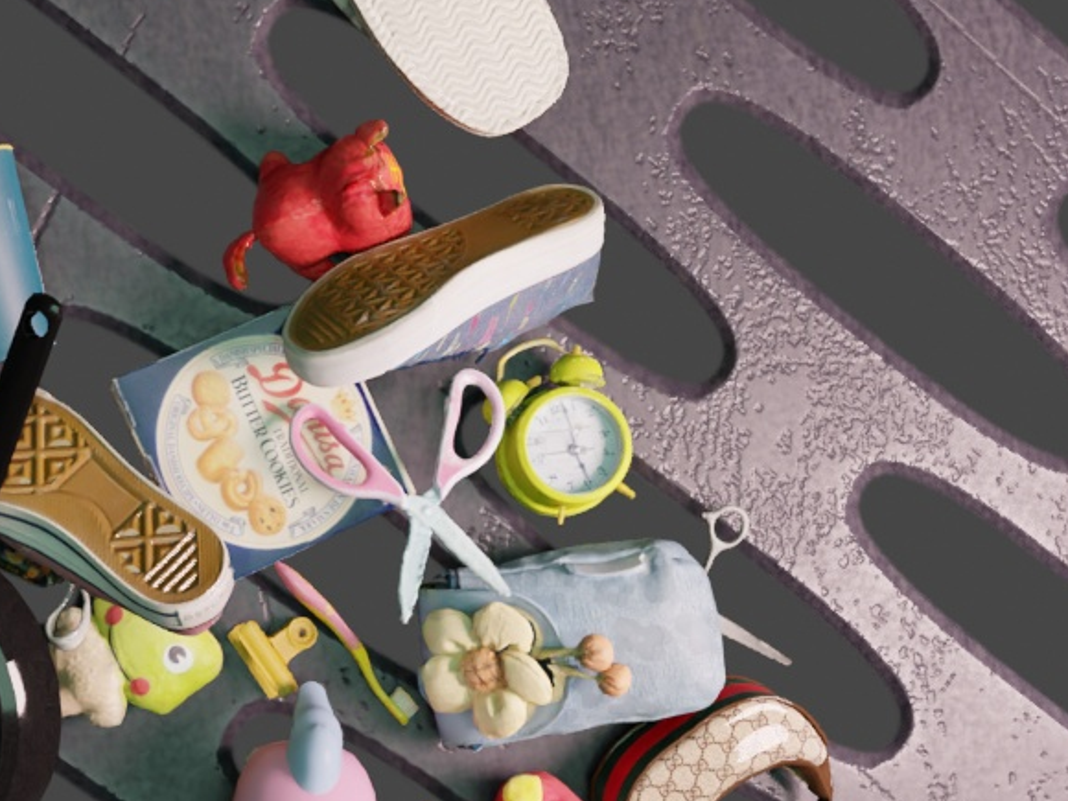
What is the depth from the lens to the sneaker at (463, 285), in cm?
104.7
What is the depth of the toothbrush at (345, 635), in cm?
107.3
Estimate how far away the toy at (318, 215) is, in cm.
103.3
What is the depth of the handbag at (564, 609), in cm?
104.8
